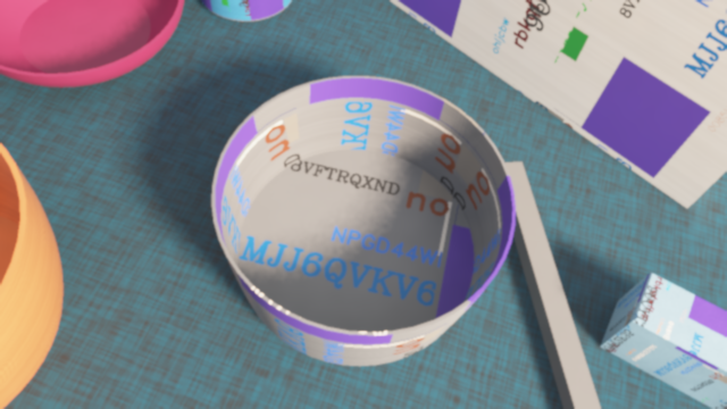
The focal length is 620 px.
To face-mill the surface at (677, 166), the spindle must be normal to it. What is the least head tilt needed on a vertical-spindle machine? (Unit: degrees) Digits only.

90

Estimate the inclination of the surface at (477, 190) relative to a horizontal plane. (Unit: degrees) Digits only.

84

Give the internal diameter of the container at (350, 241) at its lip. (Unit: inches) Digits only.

5.2

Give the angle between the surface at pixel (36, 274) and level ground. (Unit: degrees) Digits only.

88

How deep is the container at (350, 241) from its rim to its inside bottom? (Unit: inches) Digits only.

2.1

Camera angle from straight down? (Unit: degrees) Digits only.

31

